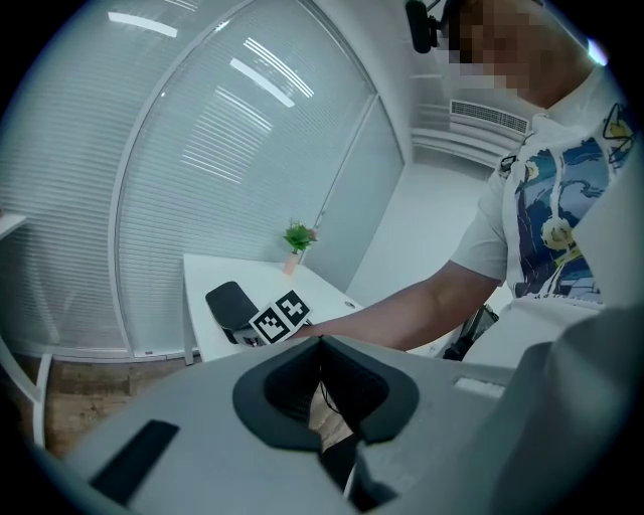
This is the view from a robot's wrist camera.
| spatial distance the mat at (228, 301) to the surface at (359, 151) | 139.0 centimetres |
| depth of the mat at (228, 301) | 41.0 centimetres |
| camera distance the surface at (359, 151) minus the surface at (369, 332) | 87.5 centimetres |
